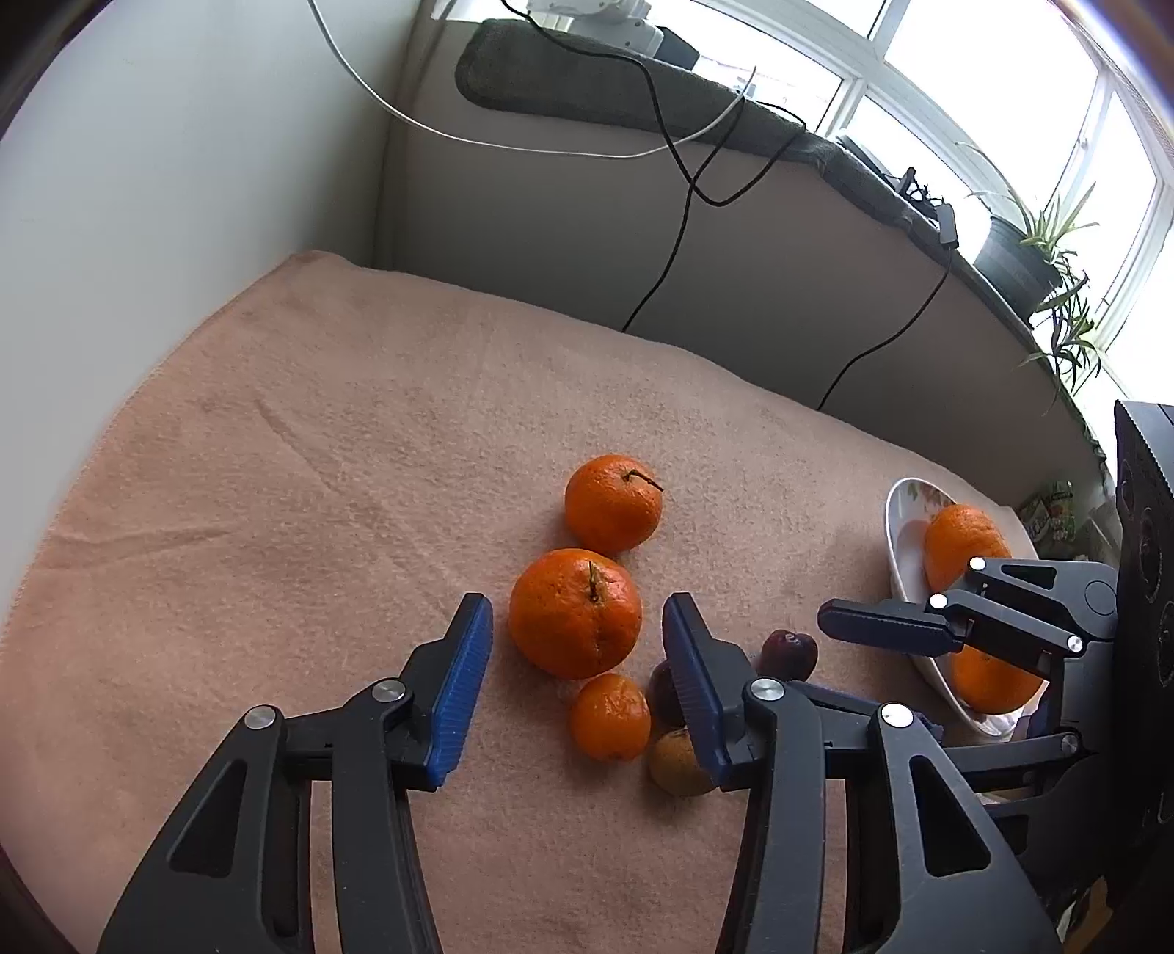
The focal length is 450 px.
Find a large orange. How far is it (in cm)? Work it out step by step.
Location: (577, 614)
Edges: (515, 584), (634, 643)
Size in pixels = sqrt((634 - 515)**2 + (643 - 584)**2) = 133 px
Actual size ~ 4.0 cm
Depth = focal length * actual size / size in pixels = 450 * 4.0 / 133 = 13.5 cm
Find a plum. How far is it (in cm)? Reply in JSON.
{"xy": [789, 657], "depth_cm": 15.0}
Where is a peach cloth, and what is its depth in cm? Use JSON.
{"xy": [356, 448], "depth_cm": 16.5}
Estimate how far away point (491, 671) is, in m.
0.131
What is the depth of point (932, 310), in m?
0.352
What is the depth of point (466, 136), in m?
0.287
